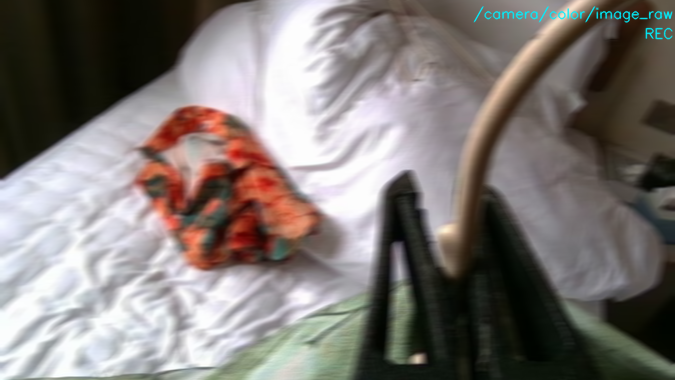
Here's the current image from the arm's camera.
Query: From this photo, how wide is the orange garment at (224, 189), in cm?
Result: 23.5
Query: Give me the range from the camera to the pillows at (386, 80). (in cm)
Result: 104.4
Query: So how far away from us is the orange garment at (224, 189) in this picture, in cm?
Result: 99.1
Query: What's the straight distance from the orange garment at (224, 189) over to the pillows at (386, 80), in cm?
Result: 36.0
